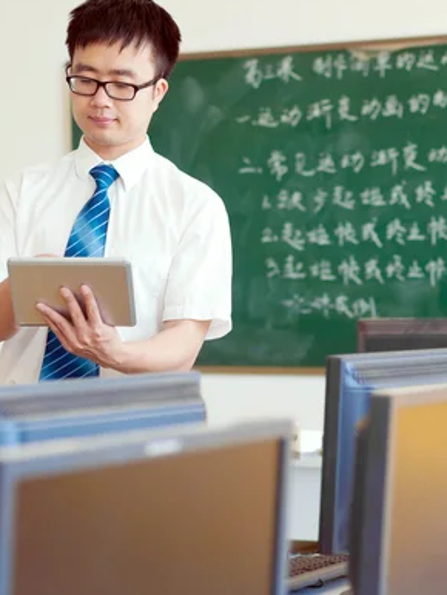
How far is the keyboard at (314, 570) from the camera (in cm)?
211.1
